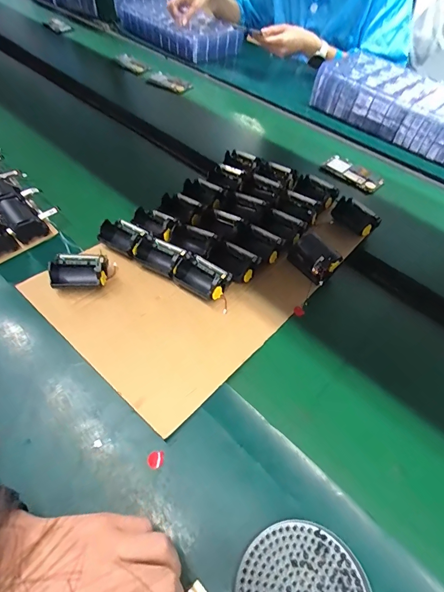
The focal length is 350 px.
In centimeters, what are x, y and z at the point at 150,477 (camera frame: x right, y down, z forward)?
(-7.3, 18.6, 35.6)

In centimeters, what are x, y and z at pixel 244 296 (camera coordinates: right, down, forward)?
(3.3, 0.0, 51.7)

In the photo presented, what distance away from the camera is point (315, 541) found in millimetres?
323

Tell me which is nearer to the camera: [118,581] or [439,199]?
[118,581]

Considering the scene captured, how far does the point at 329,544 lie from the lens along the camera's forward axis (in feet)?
1.057

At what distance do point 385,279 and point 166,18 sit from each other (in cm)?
100.9

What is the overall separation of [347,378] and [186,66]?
101.1 cm

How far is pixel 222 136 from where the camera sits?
1.488 metres

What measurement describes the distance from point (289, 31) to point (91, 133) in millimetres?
723

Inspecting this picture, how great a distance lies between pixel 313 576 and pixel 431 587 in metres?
0.104

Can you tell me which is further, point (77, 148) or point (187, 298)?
point (77, 148)

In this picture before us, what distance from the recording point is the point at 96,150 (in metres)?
1.313

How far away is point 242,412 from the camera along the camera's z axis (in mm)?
399

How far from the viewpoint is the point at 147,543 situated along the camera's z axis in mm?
266

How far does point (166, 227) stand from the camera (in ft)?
1.772

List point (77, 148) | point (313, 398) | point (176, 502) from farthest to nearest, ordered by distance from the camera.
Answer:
point (77, 148)
point (313, 398)
point (176, 502)

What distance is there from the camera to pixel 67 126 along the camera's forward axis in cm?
119.0

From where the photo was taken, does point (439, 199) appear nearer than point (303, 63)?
Yes

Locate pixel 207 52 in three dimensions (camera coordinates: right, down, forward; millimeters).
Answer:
(-42, -684, 978)

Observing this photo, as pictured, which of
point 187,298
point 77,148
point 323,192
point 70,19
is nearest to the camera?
point 187,298

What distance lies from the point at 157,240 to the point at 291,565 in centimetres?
42.7

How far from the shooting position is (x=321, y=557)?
1.037 feet

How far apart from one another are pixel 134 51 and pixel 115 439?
1.231 metres
